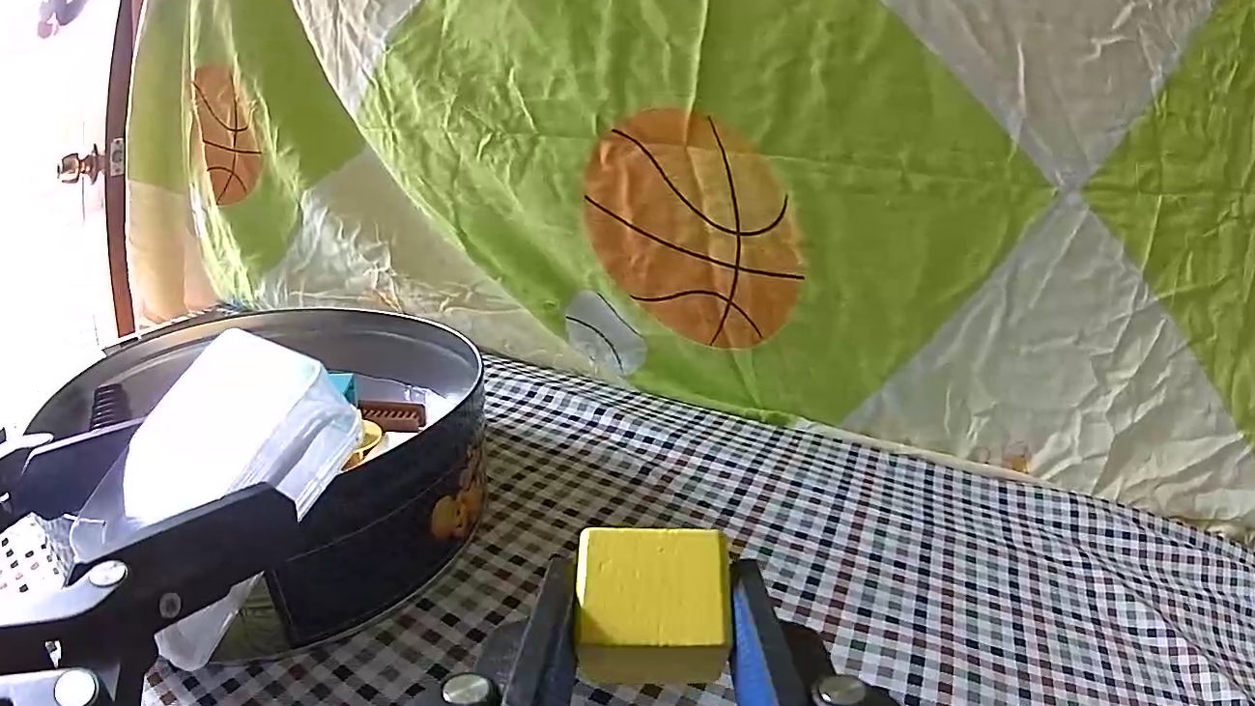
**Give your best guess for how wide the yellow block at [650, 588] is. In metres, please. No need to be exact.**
0.03 m

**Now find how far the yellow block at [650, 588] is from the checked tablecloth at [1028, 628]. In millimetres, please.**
Somewhere around 245 mm.

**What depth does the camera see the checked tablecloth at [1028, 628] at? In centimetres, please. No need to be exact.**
24 cm from the camera.

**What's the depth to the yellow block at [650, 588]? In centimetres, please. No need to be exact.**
I'd say 11 cm.

